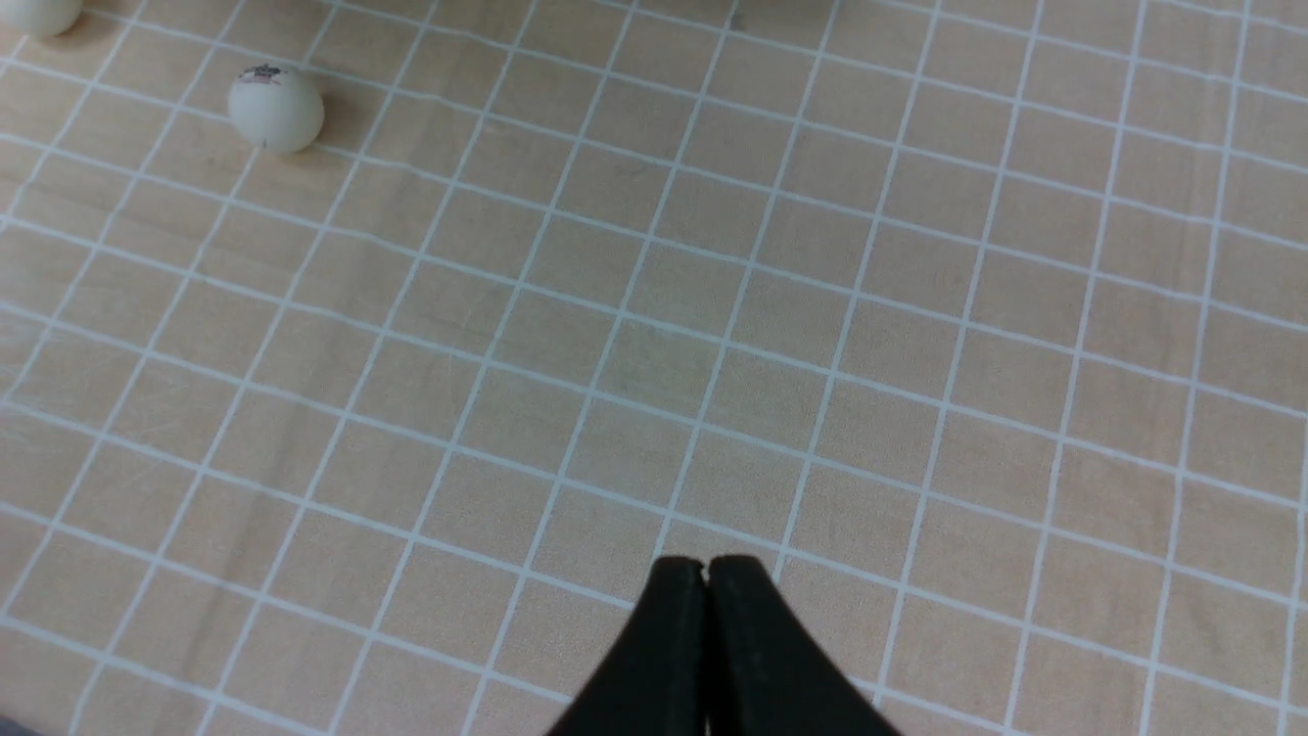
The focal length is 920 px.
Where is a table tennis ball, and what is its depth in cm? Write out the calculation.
Pixel: (274, 100)
Opposite edges: (261, 146), (290, 69)
Span in the image = √((290 − 261)² + (146 − 69)²) = 82 px
Actual span ≈ 3.6 cm
Depth = focal length × actual span / span in the image = 920 × 3.6 / 82 = 40.4 cm
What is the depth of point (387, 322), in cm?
40.9
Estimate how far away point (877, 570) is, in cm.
36.9
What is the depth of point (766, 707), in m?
0.080
